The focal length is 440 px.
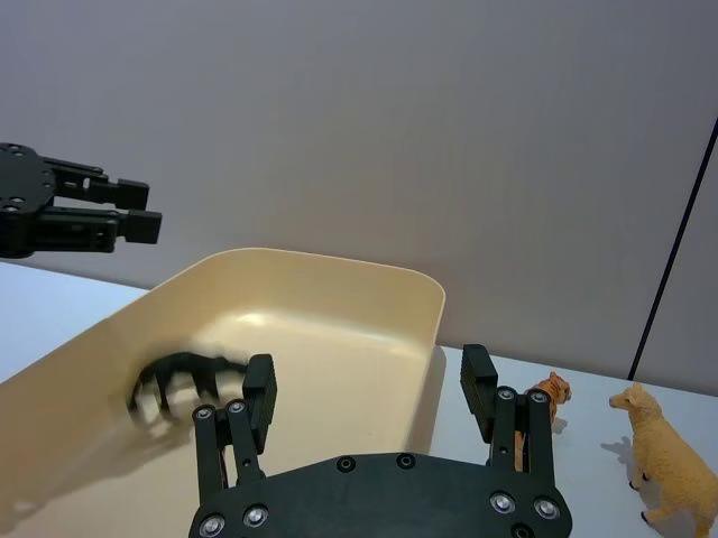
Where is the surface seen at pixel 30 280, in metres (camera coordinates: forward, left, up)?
(0.551, 0.418, -0.016)

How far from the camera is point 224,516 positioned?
0.341 ft

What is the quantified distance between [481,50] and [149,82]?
0.318m

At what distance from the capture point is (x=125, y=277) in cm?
55.4

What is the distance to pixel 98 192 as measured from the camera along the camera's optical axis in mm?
295

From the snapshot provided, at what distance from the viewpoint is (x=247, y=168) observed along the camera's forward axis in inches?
17.73

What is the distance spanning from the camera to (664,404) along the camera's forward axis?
401 mm

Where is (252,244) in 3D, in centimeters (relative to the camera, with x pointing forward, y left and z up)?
(48.7, 12.0, 2.6)

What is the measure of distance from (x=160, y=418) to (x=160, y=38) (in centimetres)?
34.6

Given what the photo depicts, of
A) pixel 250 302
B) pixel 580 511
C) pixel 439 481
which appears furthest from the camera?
pixel 250 302

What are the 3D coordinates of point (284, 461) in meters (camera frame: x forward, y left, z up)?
(0.331, 0.058, -0.146)

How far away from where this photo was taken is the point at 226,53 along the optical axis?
40.3 centimetres

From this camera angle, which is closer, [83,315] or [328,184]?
[328,184]

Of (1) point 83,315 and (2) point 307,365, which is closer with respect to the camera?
(2) point 307,365

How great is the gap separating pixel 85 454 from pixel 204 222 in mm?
253

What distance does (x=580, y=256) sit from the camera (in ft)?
1.321

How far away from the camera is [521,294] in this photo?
432mm

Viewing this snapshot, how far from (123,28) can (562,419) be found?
54.0 centimetres

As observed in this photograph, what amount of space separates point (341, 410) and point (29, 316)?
377 mm

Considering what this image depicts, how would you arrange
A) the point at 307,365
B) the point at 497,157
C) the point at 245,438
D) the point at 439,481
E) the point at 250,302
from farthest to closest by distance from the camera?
1. the point at 250,302
2. the point at 307,365
3. the point at 497,157
4. the point at 245,438
5. the point at 439,481

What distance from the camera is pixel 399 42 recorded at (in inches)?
14.26

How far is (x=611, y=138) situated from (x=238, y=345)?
0.387 meters

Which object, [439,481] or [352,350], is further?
[352,350]
